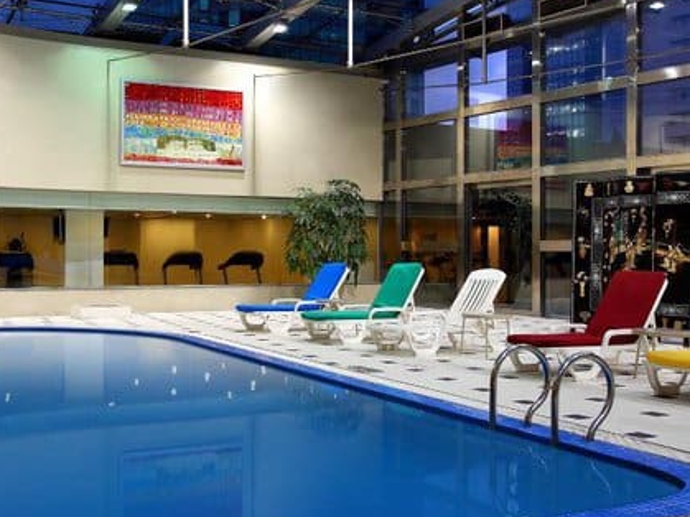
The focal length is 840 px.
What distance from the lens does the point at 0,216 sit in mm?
14146

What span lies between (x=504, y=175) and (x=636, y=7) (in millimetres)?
3530

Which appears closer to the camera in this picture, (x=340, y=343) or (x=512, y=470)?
(x=512, y=470)

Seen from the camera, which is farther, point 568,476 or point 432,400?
point 432,400

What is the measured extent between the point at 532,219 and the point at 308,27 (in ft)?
19.2

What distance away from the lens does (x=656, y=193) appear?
37.3 feet

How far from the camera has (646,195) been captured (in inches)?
452

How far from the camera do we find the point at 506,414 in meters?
6.06

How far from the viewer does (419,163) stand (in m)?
17.5

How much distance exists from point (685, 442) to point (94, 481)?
348 centimetres

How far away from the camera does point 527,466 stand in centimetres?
483

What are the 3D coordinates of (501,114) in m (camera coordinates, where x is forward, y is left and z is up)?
(15.67, -2.82, 2.63)

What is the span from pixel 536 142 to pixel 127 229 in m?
7.57

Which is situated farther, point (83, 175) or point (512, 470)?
point (83, 175)

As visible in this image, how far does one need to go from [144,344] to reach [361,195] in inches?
316

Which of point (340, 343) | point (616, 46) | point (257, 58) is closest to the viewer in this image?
point (340, 343)

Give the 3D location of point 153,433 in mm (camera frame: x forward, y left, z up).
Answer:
(5489, 1267, -1164)

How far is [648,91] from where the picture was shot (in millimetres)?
13285

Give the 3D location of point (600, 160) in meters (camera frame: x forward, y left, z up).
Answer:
(13.89, -4.04, 1.57)

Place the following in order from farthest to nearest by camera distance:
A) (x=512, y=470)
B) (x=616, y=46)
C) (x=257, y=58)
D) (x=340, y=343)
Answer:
1. (x=257, y=58)
2. (x=616, y=46)
3. (x=340, y=343)
4. (x=512, y=470)

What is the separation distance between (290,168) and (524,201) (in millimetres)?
4676

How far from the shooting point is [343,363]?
8745 millimetres

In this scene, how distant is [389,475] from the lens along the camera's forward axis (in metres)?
4.64
